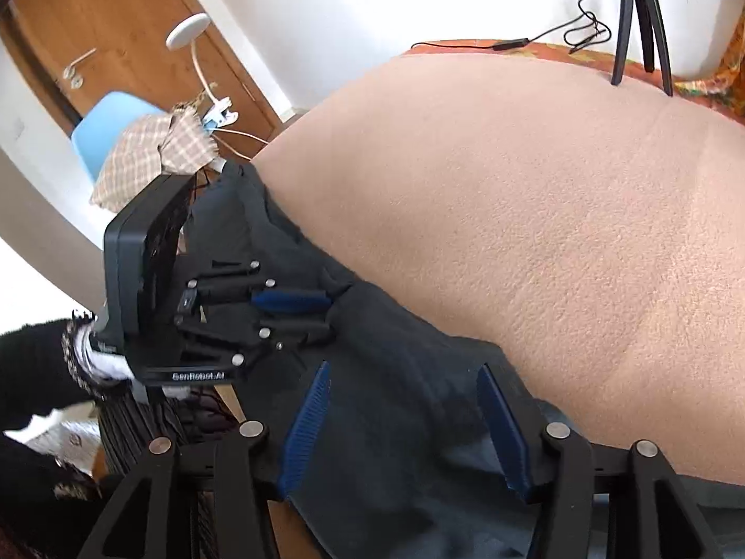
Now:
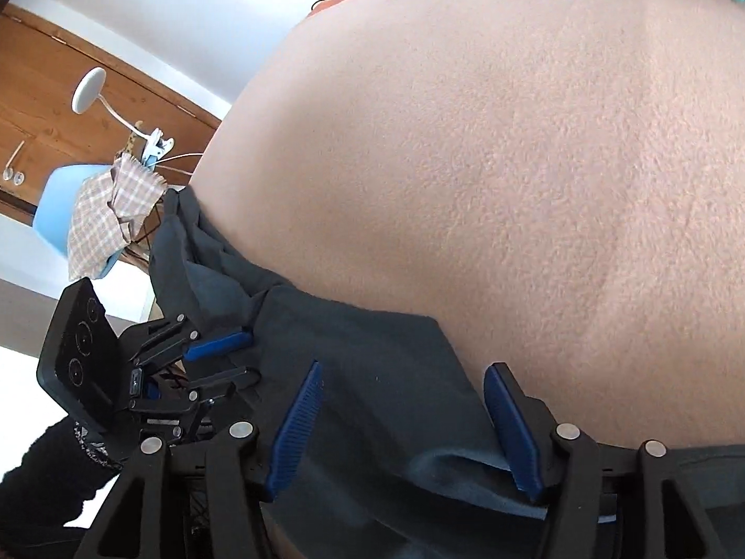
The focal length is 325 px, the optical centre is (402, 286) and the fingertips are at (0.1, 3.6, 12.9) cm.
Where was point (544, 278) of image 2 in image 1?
[586, 337]
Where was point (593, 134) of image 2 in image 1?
[639, 246]
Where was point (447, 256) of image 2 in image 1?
[518, 305]
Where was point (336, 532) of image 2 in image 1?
[360, 513]
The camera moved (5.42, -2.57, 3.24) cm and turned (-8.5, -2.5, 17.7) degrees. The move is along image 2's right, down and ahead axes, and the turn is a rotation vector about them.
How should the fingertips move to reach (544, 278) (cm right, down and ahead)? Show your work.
In image 1: (586, 337)
Lens distortion: too large to triangulate
Depth by eye ≈ 12.6 cm
Right of the camera ≈ 5.9 cm
Down from the camera ≈ -0.3 cm
From the fingertips = (right, down, depth) - fingertips = (5.9, -0.3, 12.6) - (0.1, 3.6, 12.9) = (5.8, -3.9, -0.3) cm
Would the fingertips close on that exact spot? no
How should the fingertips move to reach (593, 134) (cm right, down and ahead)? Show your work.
In image 1: (639, 246)
Lens distortion: too large to triangulate
Depth by eye ≈ 12.7 cm
Right of the camera ≈ 9.5 cm
Down from the camera ≈ -7.5 cm
From the fingertips = (right, down, depth) - fingertips = (9.5, -7.5, 12.7) - (0.1, 3.6, 12.9) = (9.4, -11.1, -0.2) cm
Would the fingertips close on that exact spot? no
